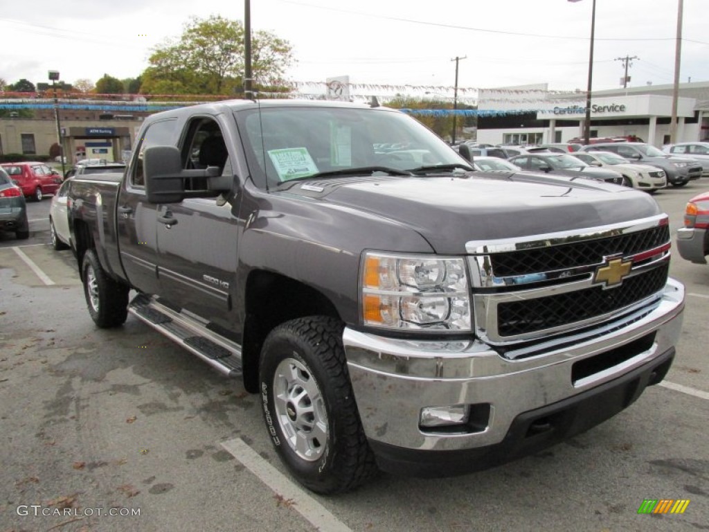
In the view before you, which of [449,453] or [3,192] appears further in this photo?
[3,192]

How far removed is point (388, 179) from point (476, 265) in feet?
3.79

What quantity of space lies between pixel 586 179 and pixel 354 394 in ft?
7.23

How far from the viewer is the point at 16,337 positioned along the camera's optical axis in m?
5.97

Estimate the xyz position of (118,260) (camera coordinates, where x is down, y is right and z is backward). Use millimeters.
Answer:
(-46, -2074, -5215)

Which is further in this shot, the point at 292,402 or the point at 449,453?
the point at 292,402

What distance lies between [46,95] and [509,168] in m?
37.7

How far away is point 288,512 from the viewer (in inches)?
113

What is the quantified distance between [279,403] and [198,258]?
3.97 ft

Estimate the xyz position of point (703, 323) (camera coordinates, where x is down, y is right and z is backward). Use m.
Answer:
(0.56, 3.35, -5.69)

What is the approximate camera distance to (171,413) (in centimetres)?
406

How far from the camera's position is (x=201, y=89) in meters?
50.5

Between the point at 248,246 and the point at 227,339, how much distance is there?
2.78ft

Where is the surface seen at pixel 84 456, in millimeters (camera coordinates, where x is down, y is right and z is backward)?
(1119, -1588, -3490)

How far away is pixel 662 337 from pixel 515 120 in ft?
203

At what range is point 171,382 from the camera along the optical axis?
4656 millimetres

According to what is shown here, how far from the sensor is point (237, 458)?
341 cm

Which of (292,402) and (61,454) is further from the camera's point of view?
(61,454)

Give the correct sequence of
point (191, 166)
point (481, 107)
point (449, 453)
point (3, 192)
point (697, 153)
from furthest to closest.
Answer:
point (481, 107) > point (697, 153) > point (3, 192) > point (191, 166) > point (449, 453)

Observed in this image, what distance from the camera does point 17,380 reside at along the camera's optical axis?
4746mm

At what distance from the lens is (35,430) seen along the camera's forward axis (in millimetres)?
3848

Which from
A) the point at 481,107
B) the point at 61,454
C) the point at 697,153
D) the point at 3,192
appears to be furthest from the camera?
the point at 481,107

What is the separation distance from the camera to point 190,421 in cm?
393
